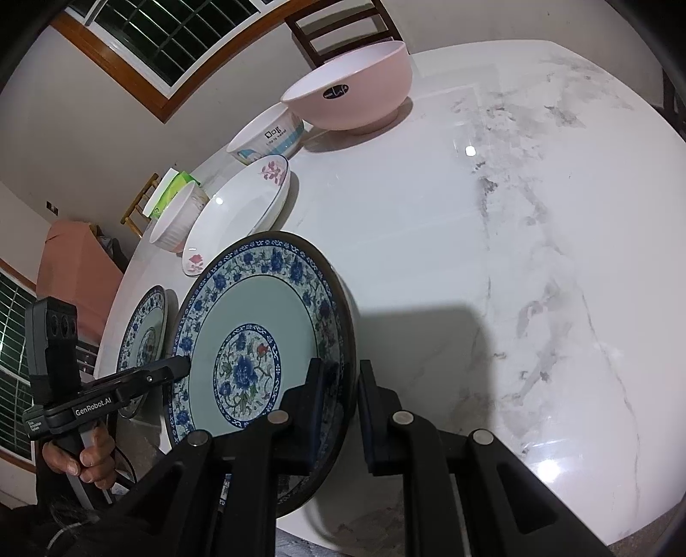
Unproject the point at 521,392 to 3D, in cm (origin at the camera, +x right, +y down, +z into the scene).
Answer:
(8.4, 4.4, 9.4)

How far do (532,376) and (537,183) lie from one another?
0.419ft

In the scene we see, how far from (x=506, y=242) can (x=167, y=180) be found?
666 mm

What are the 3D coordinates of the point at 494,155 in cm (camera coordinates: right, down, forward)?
(12.1, -10.9, 15.6)

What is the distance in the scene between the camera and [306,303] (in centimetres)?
15.4

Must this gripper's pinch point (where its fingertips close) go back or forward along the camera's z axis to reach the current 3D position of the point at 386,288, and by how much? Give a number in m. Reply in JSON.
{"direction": "forward", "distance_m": 0.027}

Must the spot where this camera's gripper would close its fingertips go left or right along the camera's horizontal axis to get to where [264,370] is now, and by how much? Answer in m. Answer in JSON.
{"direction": "left", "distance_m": 0.049}

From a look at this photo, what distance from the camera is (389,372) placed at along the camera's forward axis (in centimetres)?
13.3

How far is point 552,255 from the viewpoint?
0.359 feet

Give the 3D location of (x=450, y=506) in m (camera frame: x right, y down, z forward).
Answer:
(0.025, 0.048, 0.042)

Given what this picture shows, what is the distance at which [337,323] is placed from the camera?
0.409 feet

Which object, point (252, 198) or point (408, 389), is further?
point (252, 198)

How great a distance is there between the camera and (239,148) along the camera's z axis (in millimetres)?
273

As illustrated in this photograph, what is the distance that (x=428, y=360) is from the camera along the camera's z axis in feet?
0.411

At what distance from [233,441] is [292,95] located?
0.329 meters

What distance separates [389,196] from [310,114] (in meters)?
0.126

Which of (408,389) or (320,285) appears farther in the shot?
(320,285)

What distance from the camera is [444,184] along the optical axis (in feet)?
0.553

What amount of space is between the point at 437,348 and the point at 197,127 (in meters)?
1.493

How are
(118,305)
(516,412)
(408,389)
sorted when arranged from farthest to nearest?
(118,305) > (408,389) > (516,412)

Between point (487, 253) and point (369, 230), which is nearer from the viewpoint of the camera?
point (487, 253)

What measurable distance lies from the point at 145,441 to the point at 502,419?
0.361 m

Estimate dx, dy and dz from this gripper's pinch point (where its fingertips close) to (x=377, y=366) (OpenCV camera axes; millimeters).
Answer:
(20, 1, 9)

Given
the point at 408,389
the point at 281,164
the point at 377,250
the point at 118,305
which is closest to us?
the point at 408,389

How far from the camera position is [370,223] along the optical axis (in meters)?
0.187

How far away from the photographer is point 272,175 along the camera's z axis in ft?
0.943

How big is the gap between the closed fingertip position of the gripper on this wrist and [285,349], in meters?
0.044
